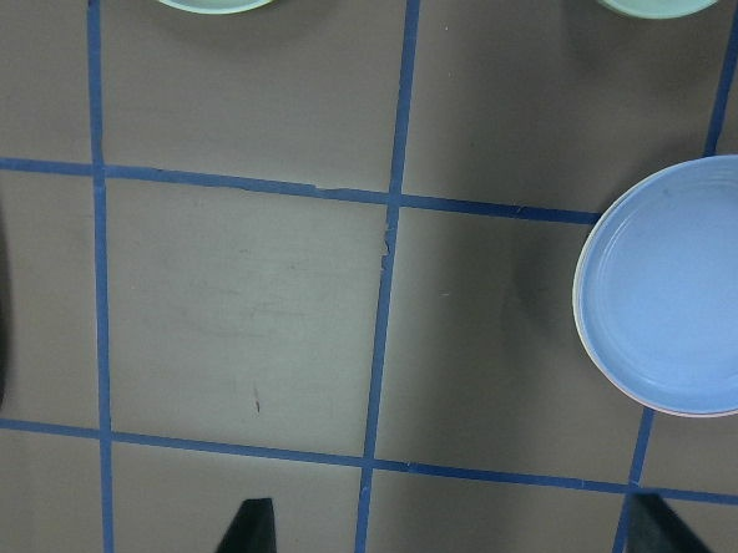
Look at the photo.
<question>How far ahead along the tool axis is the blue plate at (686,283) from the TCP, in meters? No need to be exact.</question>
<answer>0.32m</answer>
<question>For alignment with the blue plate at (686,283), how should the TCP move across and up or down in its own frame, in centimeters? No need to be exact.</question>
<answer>right 22cm / up 4cm</answer>
